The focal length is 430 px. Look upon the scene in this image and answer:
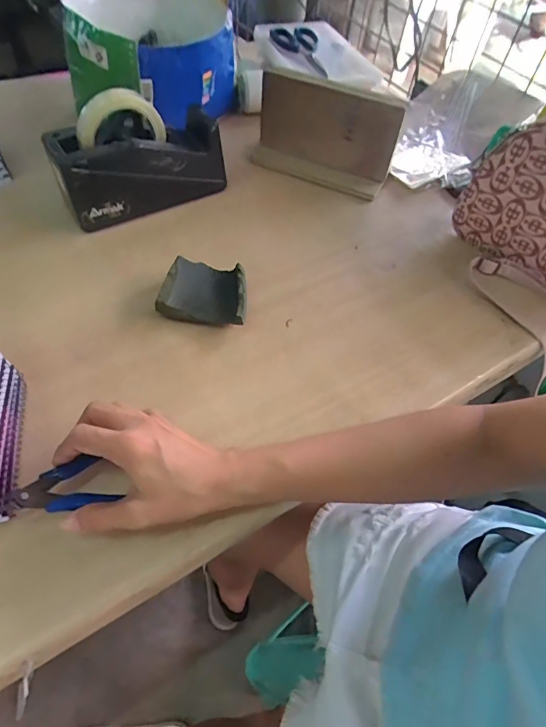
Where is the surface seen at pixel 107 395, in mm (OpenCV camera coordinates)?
(-152, 29, 396)

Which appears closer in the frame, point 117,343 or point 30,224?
point 117,343

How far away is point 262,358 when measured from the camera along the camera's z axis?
0.446 metres

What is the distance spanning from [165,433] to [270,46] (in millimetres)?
755

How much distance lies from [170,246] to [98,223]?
0.090 metres

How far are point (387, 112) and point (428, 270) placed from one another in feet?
0.713

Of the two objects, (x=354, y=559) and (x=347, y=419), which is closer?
(x=347, y=419)

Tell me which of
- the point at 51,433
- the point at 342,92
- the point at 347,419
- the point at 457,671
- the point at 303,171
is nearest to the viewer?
the point at 457,671

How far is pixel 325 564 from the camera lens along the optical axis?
527 millimetres

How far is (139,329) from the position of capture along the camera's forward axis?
1.484ft

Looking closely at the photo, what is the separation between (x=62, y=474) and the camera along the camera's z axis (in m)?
0.333

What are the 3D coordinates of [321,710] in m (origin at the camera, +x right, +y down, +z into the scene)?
(0.048, 0.340, 0.421)

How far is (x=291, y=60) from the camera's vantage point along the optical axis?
0.744 metres

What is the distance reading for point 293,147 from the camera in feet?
2.131

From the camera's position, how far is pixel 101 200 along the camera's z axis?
1.677 ft

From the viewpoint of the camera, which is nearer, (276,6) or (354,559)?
(354,559)

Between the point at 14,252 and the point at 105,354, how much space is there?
21.8 cm

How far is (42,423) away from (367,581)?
0.373 metres

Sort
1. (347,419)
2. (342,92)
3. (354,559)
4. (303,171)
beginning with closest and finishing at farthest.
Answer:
(347,419) → (354,559) → (342,92) → (303,171)

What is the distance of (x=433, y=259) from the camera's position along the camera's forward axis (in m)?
0.563

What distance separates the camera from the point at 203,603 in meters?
1.095

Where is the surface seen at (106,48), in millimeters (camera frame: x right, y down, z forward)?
(-210, -398, 544)

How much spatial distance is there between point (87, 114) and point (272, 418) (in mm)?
406
